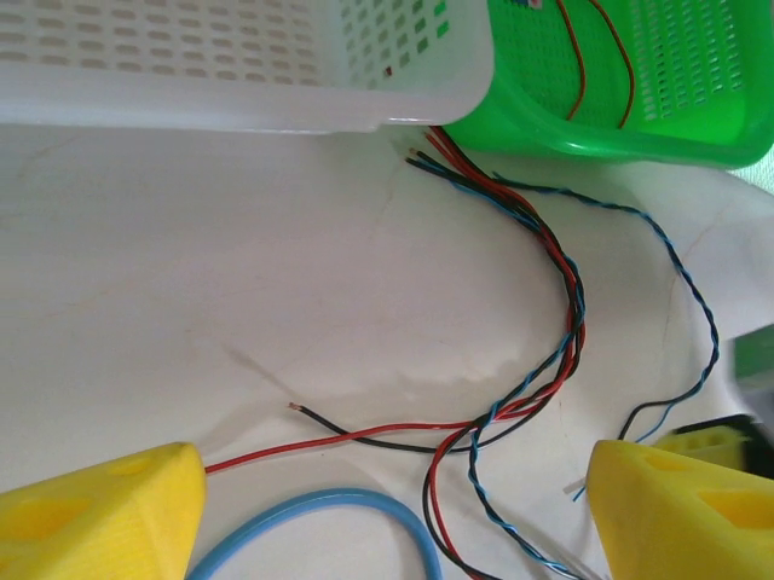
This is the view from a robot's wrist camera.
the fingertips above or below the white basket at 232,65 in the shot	below
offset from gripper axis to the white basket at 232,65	9 centimetres to the left, 7 centimetres up
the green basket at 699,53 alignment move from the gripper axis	24 centimetres to the right, 8 centimetres up
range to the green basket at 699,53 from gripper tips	42 centimetres
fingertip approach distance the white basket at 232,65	22 centimetres
